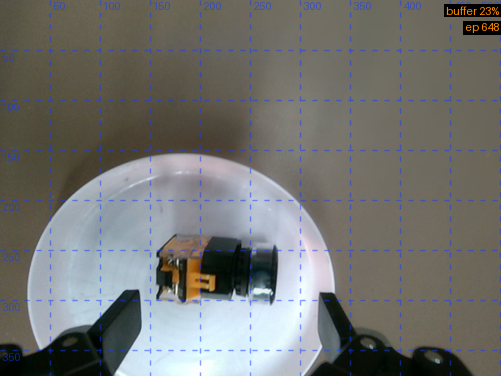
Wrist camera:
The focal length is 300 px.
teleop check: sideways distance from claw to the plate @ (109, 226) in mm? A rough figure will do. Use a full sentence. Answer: The left/right displacement of the plate @ (109, 226) relative to the tool tip is 77mm to the left.
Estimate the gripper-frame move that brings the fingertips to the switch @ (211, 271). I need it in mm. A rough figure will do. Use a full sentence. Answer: Along the gripper's own axes, the switch @ (211, 271) is offset from the fingertips by 11mm to the left, 15mm up and 2mm forward.
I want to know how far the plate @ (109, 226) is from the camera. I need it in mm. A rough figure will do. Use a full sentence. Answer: The camera's distance to the plate @ (109, 226) comes out to 185mm.
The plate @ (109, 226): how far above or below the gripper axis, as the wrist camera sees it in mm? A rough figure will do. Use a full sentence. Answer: In the gripper frame, the vertical correction needed to align with the plate @ (109, 226) is 34mm up.
